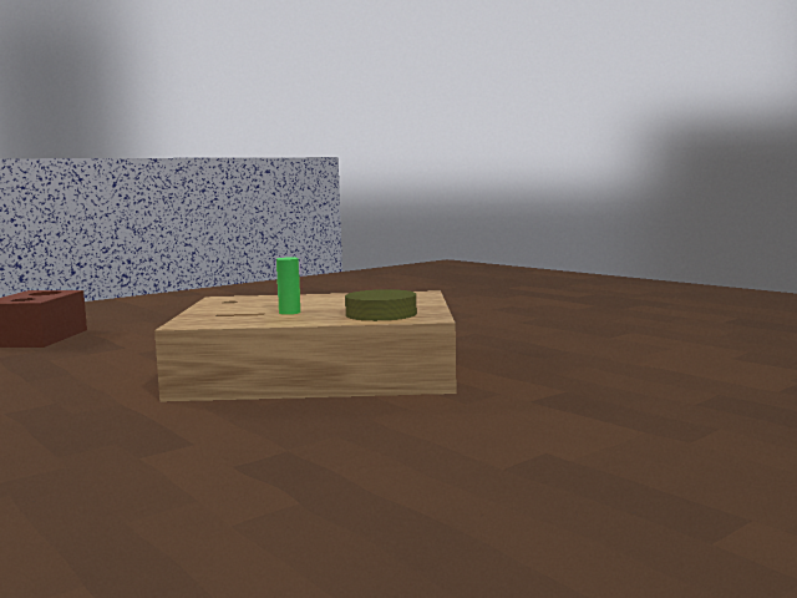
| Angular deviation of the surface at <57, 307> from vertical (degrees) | 0 |
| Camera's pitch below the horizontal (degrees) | 9 |
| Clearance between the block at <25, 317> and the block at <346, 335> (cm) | 15.3 |
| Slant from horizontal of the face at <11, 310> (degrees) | 90 |
